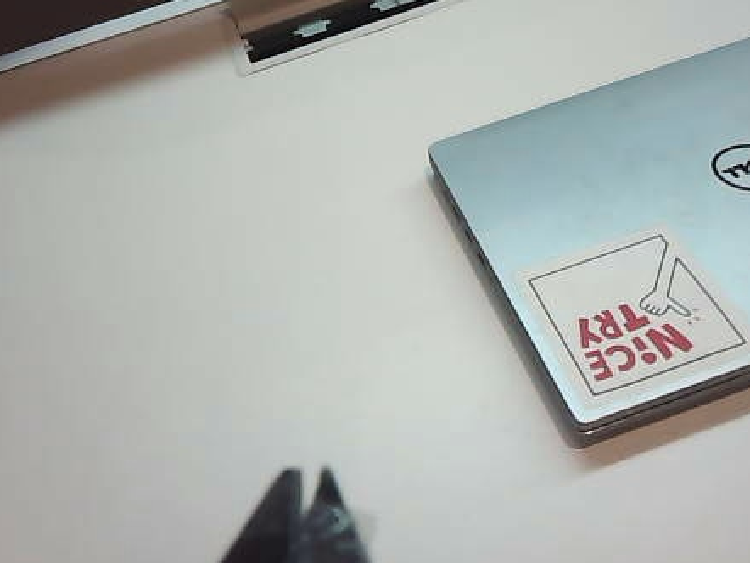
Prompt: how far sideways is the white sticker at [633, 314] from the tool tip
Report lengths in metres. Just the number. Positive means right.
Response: +0.132

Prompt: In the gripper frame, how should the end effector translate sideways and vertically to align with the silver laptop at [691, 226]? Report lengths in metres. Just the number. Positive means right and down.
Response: [+0.174, +0.141]

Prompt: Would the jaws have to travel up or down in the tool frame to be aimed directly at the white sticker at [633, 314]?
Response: down

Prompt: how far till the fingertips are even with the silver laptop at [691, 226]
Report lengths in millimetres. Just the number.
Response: 294

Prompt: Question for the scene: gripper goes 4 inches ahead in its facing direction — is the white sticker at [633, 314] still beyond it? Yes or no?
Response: yes

